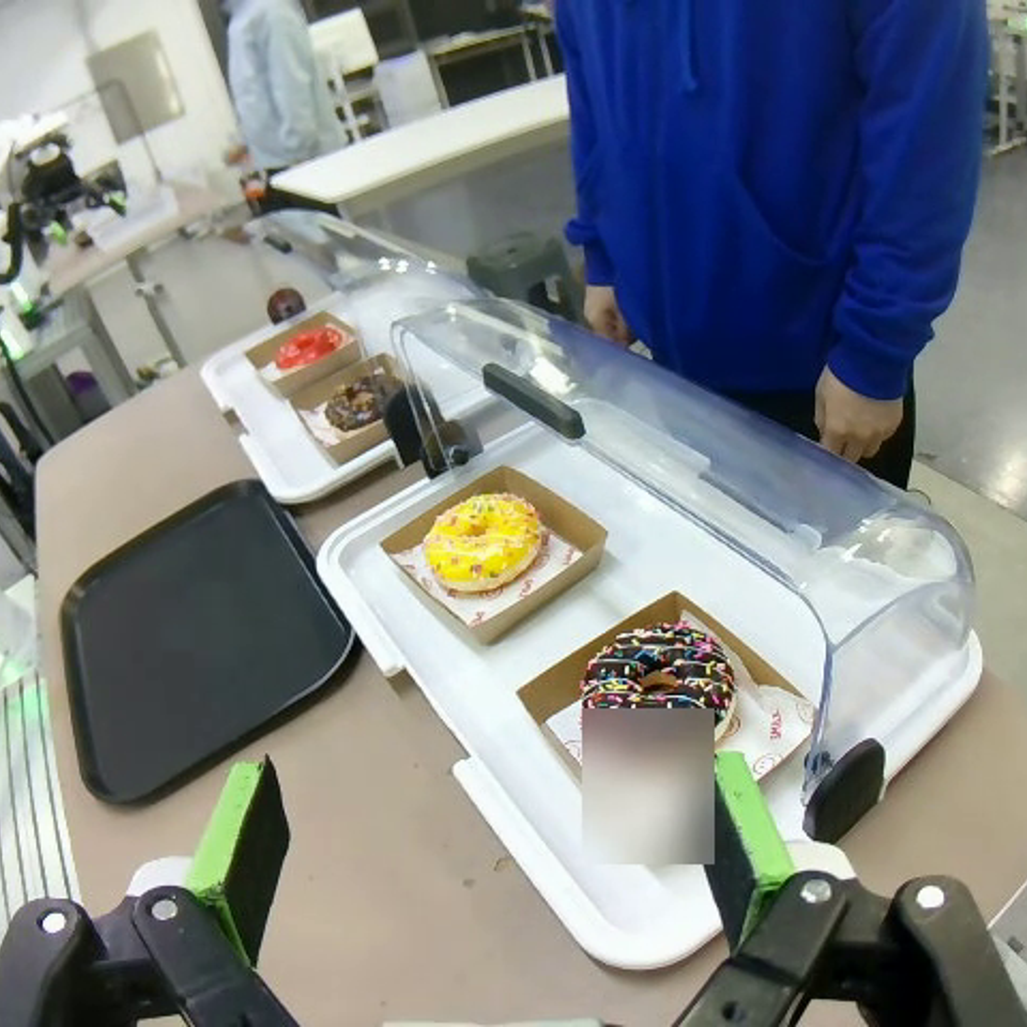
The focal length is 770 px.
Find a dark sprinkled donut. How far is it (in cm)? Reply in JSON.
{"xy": [662, 664], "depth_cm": 45.6}
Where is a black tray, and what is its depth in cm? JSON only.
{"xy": [197, 630], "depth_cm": 64.2}
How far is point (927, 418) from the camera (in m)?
1.904
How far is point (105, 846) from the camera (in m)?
0.483
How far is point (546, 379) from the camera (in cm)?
47.0
